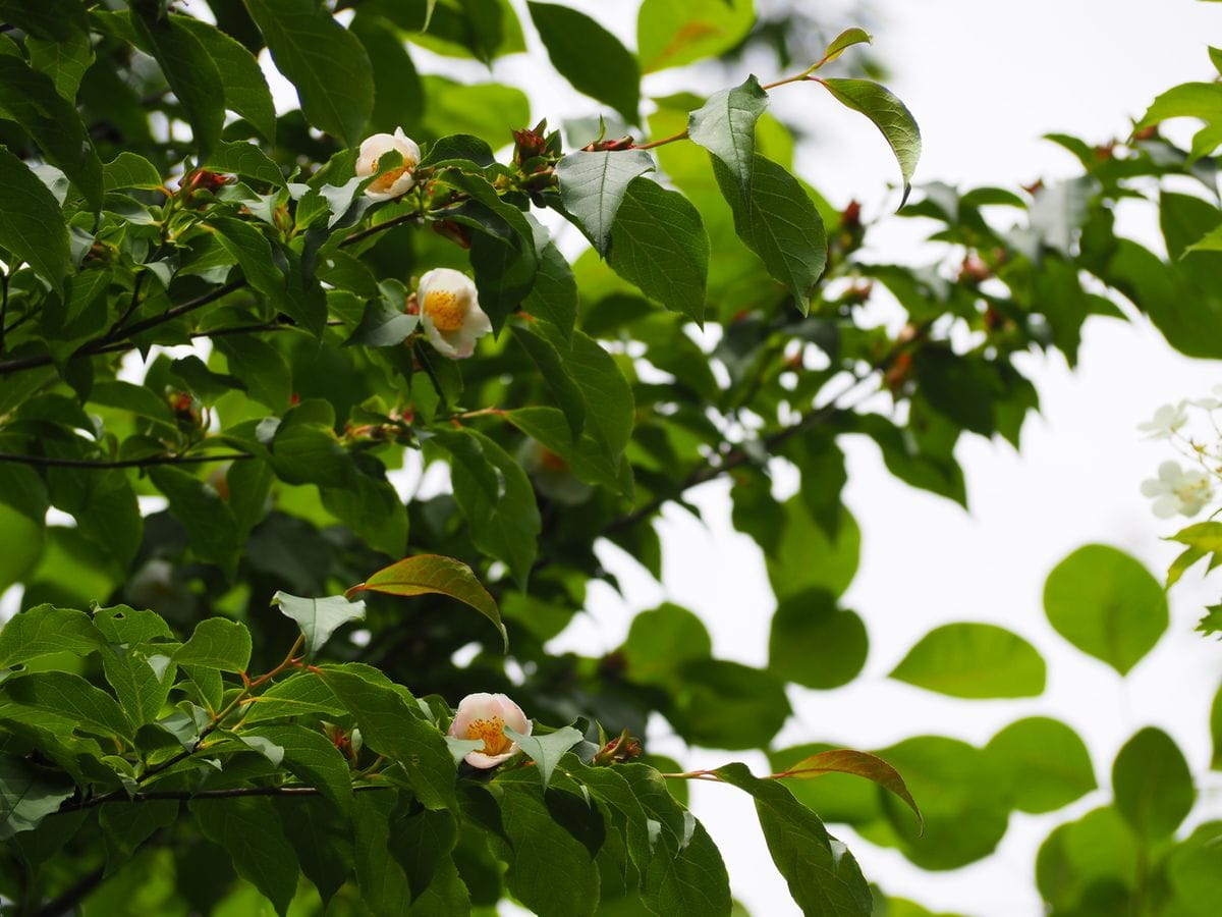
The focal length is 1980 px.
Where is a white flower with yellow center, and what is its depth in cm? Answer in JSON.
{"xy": [451, 312], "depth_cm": 74.0}
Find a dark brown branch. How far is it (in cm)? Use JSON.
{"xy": [209, 794], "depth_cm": 63.9}
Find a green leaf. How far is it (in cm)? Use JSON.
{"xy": [973, 662], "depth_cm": 121.8}
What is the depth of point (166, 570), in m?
1.027
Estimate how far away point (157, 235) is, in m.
0.677
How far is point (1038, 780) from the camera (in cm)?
115.0
